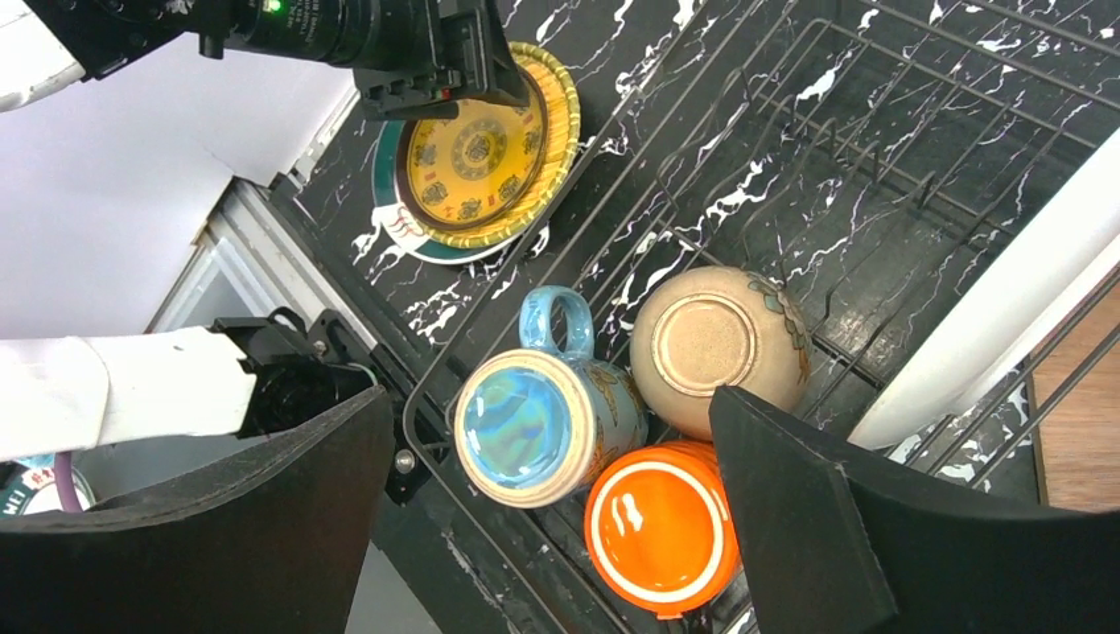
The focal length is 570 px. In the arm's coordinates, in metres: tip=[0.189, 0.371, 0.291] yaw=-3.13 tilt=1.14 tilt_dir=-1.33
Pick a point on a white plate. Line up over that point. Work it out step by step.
White plate: pixel (1059, 258)
Where the gripper would land: (726, 425)
Gap right in the picture ≈ 0.138 m
Gap up in the picture ≈ 0.044 m
Picture right, in the arm's axes = (cos(yaw), sin(yaw)) = (cos(-3.13), sin(-3.13)) = (-1.000, -0.012)
Picture up, in the arm's axes = (-sin(yaw), cos(yaw)) = (0.012, -1.000)
Move = gap right × picture right + gap up × picture up = 0.138 × (-1.000, -0.012) + 0.044 × (0.012, -1.000) = (-0.137, -0.046) m
Target = tip + move = (0.189, 0.371) + (-0.137, -0.046) = (0.052, 0.325) m
Distance to move = √((-0.137)² + (-0.046)²) = 0.145 m
Already lined up (within 0.02 m)? 0.145 ≥ 0.02, so no
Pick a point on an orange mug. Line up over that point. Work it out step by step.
Orange mug: pixel (659, 531)
Where the gripper would land: (726, 425)
Gap right in the picture ≈ -0.020 m
Gap up in the picture ≈ -0.057 m
Picture right, in the arm's axes = (cos(yaw), sin(yaw)) = (cos(-3.13), sin(-3.13)) = (-1.000, -0.012)
Picture up, in the arm's axes = (-sin(yaw), cos(yaw)) = (0.012, -1.000)
Move = gap right × picture right + gap up × picture up = -0.020 × (-1.000, -0.012) + (-0.057) × (0.012, -1.000) = (0.019, 0.057) m
Target = tip + move = (0.189, 0.371) + (0.019, 0.057) = (0.208, 0.428) m
Distance to move = √(0.019² + 0.057²) = 0.060 m
Already lined up (within 0.02 m)? 0.060 ≥ 0.02, so no
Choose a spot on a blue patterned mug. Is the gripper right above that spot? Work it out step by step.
Blue patterned mug: pixel (550, 412)
Where the gripper would land: (726, 425)
Gap right in the picture ≈ -0.067 m
Gap up in the picture ≈ 0.004 m
Picture right, in the arm's axes = (cos(yaw), sin(yaw)) = (cos(-3.13), sin(-3.13)) = (-1.000, -0.012)
Picture up, in the arm's axes = (-sin(yaw), cos(yaw)) = (0.012, -1.000)
Move = gap right × picture right + gap up × picture up = -0.067 × (-1.000, -0.012) + 0.004 × (0.012, -1.000) = (0.067, -0.003) m
Target = tip + move = (0.189, 0.371) + (0.067, -0.003) = (0.256, 0.368) m
Distance to move = √(0.067² + (-0.003)²) = 0.067 m
Lined up (within 0.02 m)? 0.067 ≥ 0.02, so no
